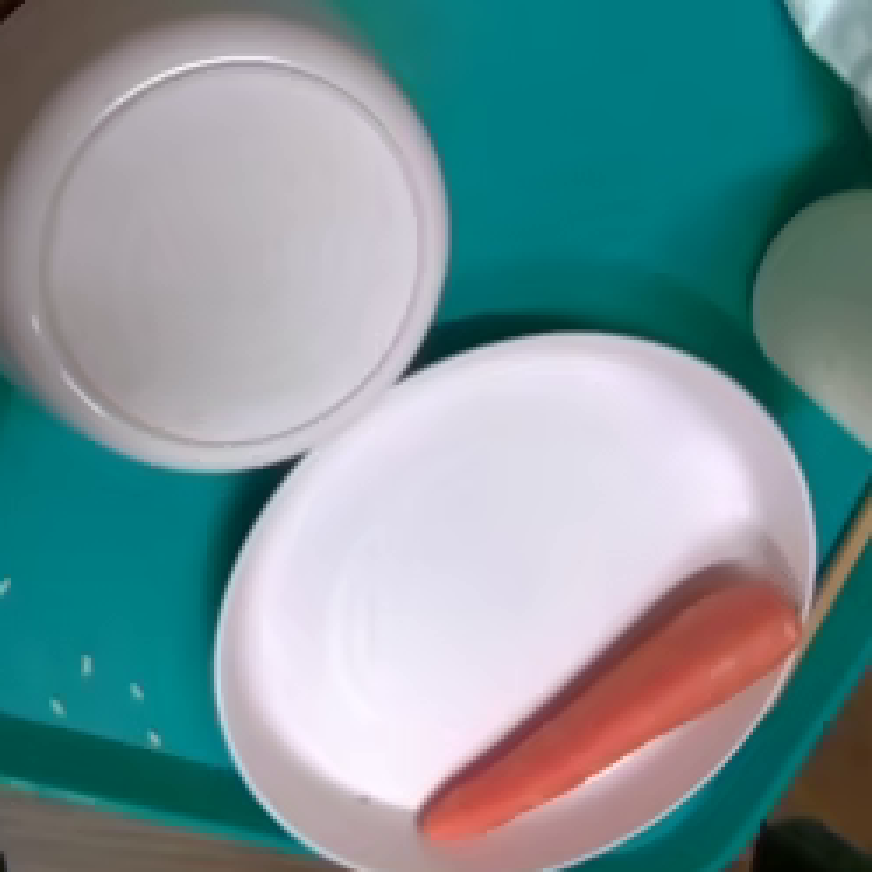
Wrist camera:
How wide does the white bowl @ (183, 159) measure? ~11.0cm
